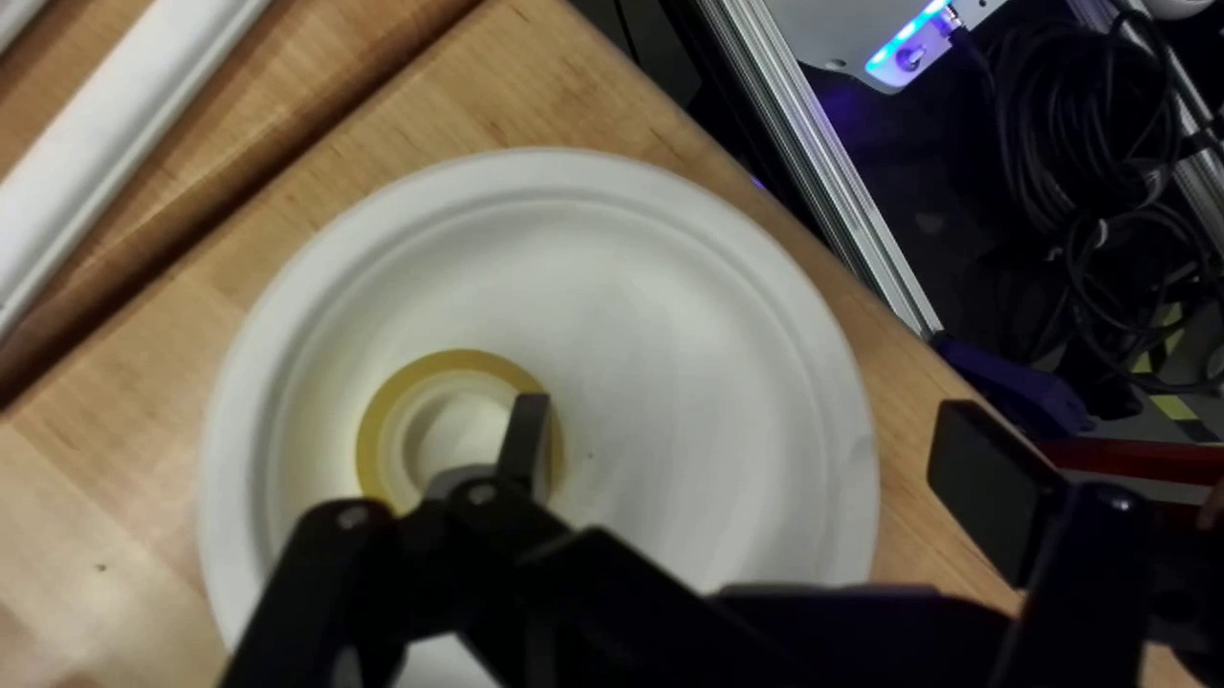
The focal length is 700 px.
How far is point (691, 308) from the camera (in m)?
0.182
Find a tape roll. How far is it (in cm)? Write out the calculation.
Location: (431, 431)
Endpoints: (356, 467), (524, 371)
Size in pixels = sqrt((524 - 356)**2 + (467 - 371)**2) = 193 px
Real size ~ 4.5 cm
Depth = focal length * real size / size in pixels = 700 * 4.5 / 193 = 16.3 cm
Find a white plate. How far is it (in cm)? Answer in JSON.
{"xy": [558, 259], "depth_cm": 17.8}
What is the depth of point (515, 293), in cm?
17.6
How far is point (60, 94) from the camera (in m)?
0.172
